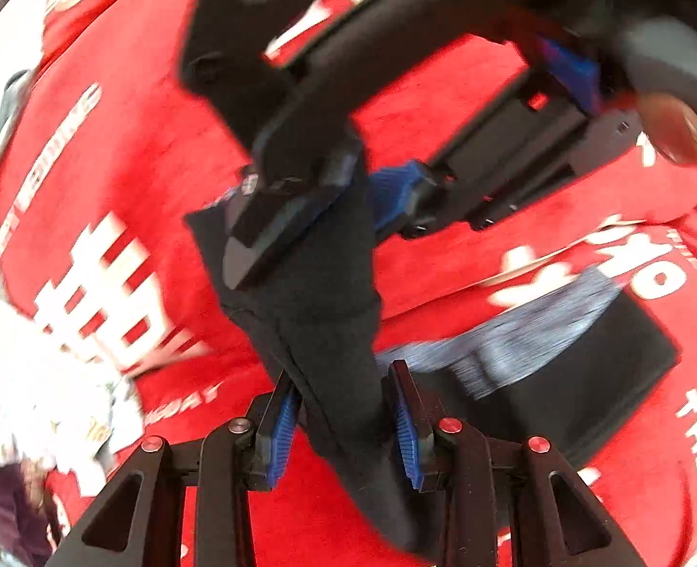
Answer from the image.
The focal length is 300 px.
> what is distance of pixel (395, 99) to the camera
21.5 cm
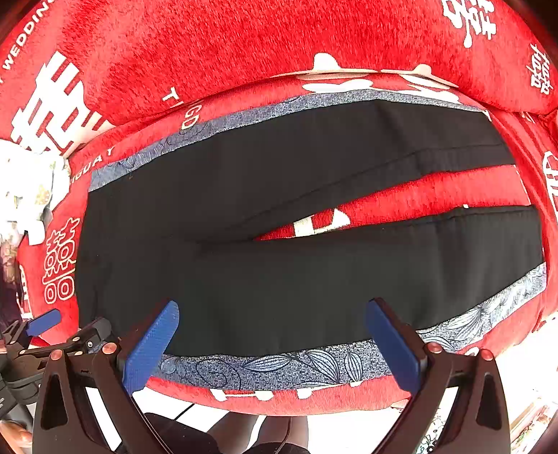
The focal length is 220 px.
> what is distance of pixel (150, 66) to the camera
24.7 cm
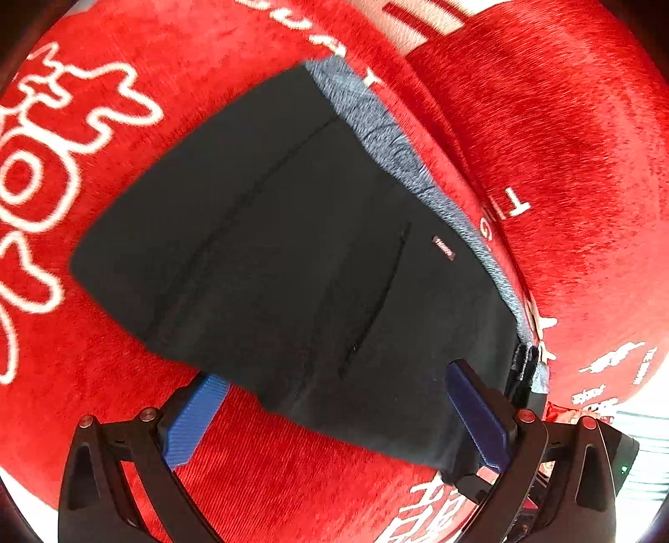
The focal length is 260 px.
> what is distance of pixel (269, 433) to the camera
11.5 cm
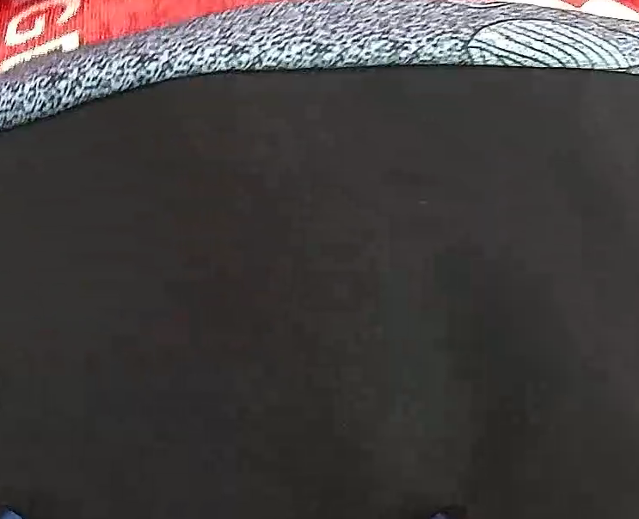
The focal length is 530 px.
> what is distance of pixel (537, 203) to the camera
15.6 cm
